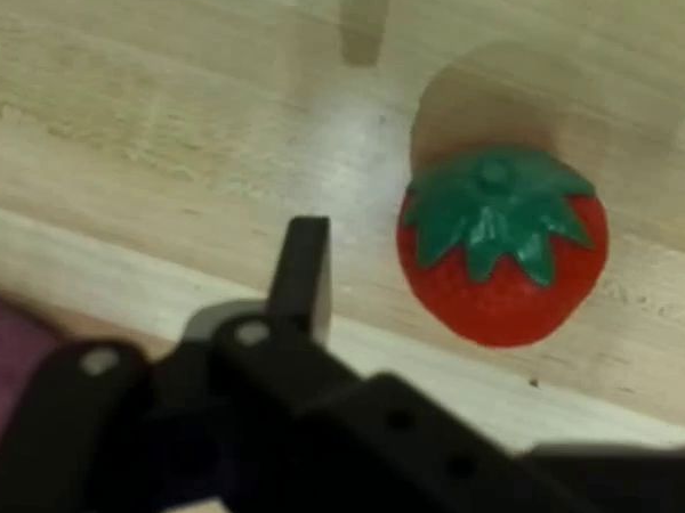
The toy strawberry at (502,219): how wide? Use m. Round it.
approx. 0.04 m
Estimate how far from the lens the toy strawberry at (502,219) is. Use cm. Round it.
approx. 16 cm
